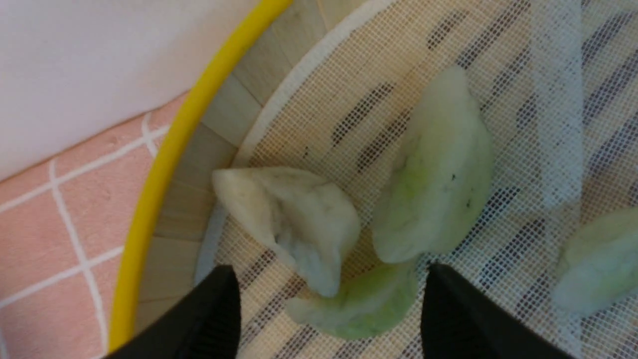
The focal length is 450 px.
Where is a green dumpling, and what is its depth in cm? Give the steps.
Location: (364, 304)
Edges: (349, 280), (371, 336)
Size in pixels = sqrt((371 - 349)^2 + (336 - 280)^2) = 60 px
True size: about 1.8 cm
Distance from the camera = focal length * true size / size in pixels = 450 * 1.8 / 60 = 13.5 cm
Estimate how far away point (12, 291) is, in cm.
19.0
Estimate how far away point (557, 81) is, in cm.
14.2
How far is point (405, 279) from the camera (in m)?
0.138
